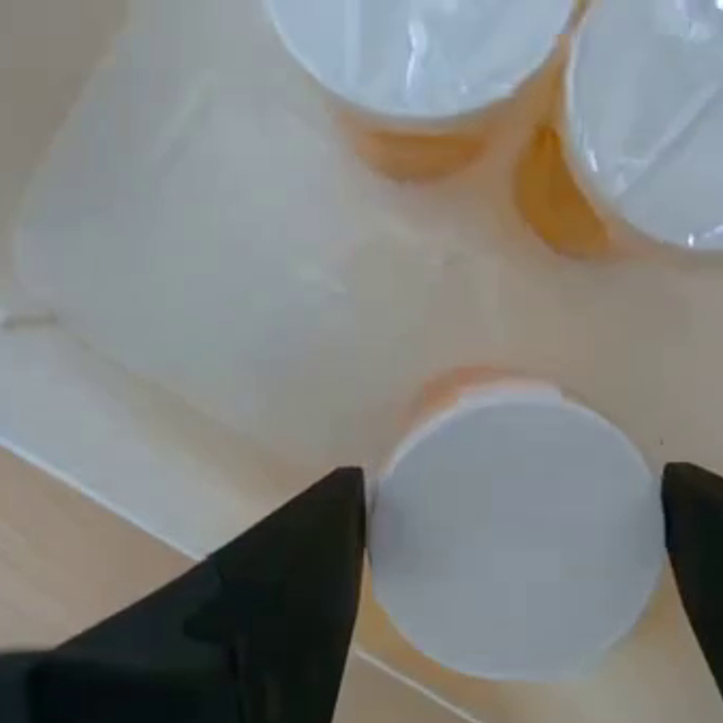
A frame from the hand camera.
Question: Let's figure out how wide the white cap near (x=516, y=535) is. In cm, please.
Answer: Best guess: 4.5 centimetres.

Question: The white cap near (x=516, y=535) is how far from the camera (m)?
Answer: Maybe 0.104 metres.

